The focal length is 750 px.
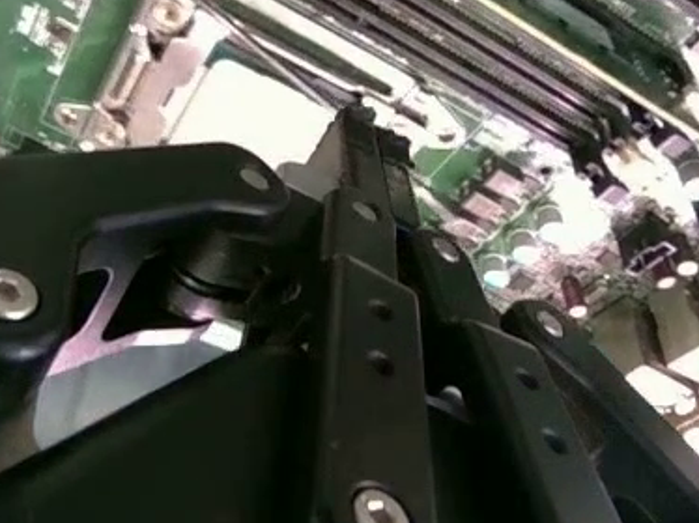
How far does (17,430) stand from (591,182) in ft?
0.542

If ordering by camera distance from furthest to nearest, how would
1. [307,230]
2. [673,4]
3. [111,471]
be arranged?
[673,4] > [307,230] > [111,471]

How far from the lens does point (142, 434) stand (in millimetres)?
68

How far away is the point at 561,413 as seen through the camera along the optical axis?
91mm

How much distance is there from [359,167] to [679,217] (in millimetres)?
135

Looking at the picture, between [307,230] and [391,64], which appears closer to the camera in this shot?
[307,230]

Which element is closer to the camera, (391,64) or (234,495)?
(234,495)

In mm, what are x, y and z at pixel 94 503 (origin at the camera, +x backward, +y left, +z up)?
(-60, 21, -20)

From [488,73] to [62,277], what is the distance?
0.473 ft

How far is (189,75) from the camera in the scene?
0.622ft

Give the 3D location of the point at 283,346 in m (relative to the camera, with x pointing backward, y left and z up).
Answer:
(-0.089, 0.008, -0.010)

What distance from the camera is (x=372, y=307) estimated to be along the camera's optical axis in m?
0.093

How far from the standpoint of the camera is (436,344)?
0.344 feet

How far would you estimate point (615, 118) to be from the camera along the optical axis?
195mm

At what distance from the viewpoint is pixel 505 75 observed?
193 millimetres

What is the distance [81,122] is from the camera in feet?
0.690

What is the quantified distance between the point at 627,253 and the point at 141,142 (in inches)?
5.85

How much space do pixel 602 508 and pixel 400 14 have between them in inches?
5.28

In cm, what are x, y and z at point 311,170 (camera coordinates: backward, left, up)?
(-13.2, 0.7, 1.6)

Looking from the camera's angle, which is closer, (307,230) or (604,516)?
(604,516)

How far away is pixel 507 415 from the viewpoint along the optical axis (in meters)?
0.086

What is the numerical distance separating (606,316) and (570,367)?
15.7cm

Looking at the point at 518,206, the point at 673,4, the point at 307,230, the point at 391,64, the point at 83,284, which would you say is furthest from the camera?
the point at 518,206
